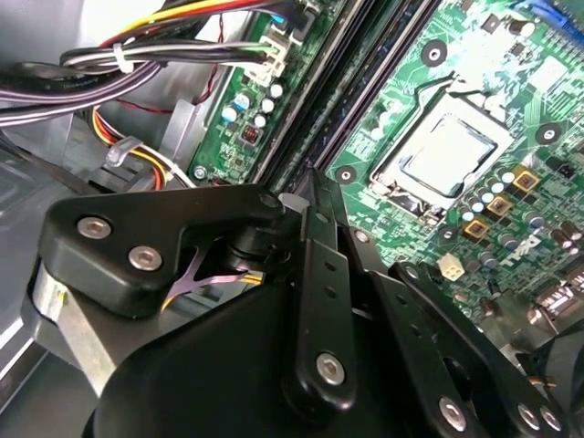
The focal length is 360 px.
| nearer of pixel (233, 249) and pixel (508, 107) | pixel (233, 249) |
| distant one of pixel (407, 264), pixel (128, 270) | pixel (407, 264) |
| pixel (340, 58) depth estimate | 17.1 centimetres |
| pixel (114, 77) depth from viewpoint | 13.8 centimetres |
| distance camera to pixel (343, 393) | 6.1 centimetres |
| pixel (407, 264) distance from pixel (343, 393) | 7.7 centimetres |
